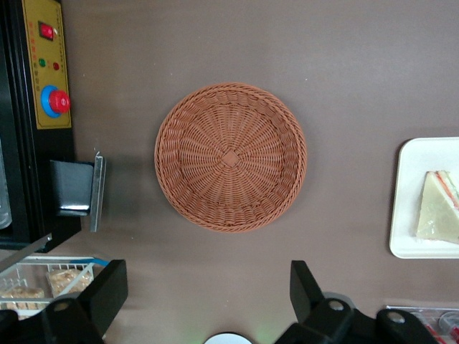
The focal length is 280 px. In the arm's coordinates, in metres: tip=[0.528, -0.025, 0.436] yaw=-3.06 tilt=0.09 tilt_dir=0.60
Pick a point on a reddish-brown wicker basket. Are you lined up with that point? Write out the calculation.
Reddish-brown wicker basket: at (230, 150)
Where the gripper would land: (239, 158)
Gap right in the picture ≈ -0.019 m
Gap up in the picture ≈ 0.017 m
Picture right, in the arm's axes = (cos(yaw), sin(yaw)) = (cos(-3.06), sin(-3.06)) = (-0.997, -0.082)
Picture up, in the arm's axes = (-sin(yaw), cos(yaw)) = (0.082, -0.997)
Move = gap right × picture right + gap up × picture up = -0.019 × (-0.997, -0.082) + 0.017 × (0.082, -0.997) = (0.020, -0.015) m
Target = tip + move = (0.528, -0.025) + (0.020, -0.015) = (0.548, -0.040) m
Distance to move = √(0.020² + (-0.015)²) = 0.025 m
Lined up (within 0.02 m)? 0.025 ≥ 0.02, so no
